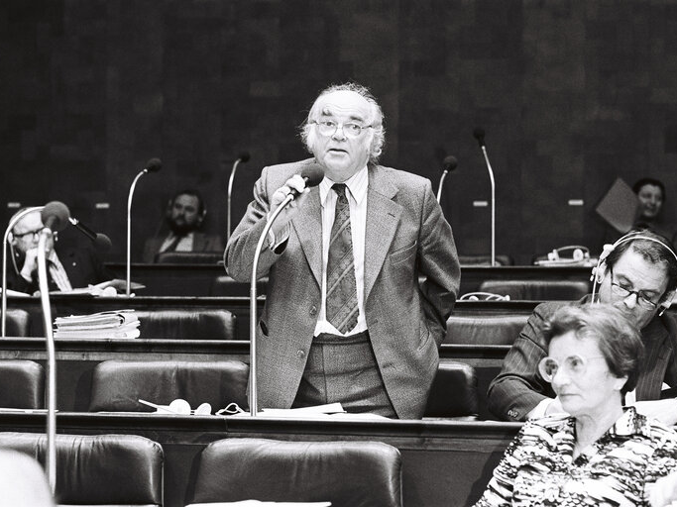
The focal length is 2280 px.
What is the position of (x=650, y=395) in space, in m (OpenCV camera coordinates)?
(0.81, 0.37, 5.91)

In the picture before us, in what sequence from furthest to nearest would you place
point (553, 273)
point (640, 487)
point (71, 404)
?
1. point (553, 273)
2. point (71, 404)
3. point (640, 487)

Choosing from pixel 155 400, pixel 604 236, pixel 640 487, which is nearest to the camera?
pixel 640 487

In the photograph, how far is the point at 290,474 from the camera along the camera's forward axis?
199 inches

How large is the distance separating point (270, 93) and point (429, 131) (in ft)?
4.16

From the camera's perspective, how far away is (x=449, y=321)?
8484 mm

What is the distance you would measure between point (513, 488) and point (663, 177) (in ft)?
41.1

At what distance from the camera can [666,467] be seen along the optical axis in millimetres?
4292

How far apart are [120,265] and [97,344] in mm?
5610

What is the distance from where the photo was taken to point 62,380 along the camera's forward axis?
7.86 m

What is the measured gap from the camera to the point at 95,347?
7895 millimetres

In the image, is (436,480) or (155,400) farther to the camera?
(155,400)

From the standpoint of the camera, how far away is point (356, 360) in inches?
244

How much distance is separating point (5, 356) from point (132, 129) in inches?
374

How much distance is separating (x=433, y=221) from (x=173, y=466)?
56.6 inches

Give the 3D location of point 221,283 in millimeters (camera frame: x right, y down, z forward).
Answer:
(-612, 158, 11922)

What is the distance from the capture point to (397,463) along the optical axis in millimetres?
5023

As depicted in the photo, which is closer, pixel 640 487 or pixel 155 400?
pixel 640 487

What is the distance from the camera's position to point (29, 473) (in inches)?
104

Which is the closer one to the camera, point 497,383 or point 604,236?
point 497,383

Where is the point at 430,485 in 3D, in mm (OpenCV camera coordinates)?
(212, 535, 5246)

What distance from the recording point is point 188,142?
17.4 meters

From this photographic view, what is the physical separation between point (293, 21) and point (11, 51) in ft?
7.24
